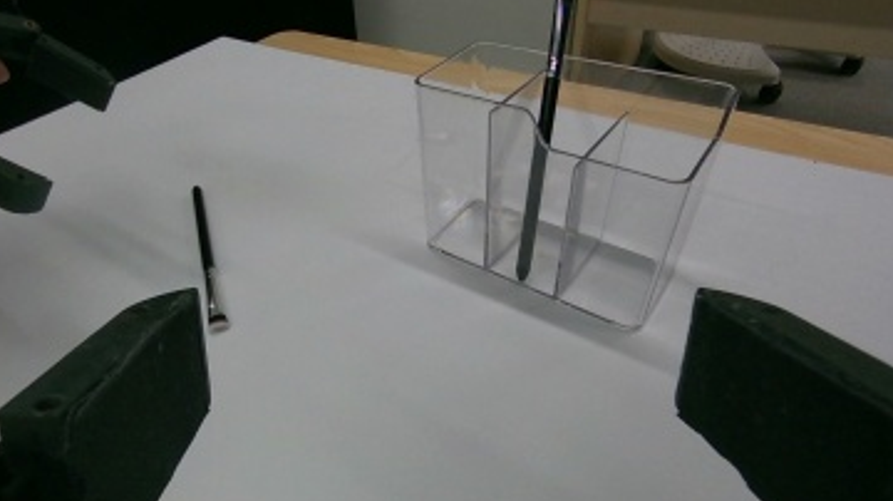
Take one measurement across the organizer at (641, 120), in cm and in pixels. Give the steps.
Actual size ≈ 11.3 cm
Edges: (507, 277), (587, 61)
Size in the image = √((587 - 507)² + (277 - 61)²) = 230 px
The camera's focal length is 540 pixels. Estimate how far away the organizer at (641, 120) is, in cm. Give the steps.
Depth = focal length × actual size / size in the image = 540 × 11.3 / 230 = 26.5 cm
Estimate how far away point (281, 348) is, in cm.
27.3
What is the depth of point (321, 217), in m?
0.353
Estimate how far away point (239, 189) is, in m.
0.389
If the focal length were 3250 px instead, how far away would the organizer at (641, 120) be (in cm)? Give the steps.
Depth = focal length × actual size / size in the image = 3250 × 11.3 / 230 = 159.7 cm
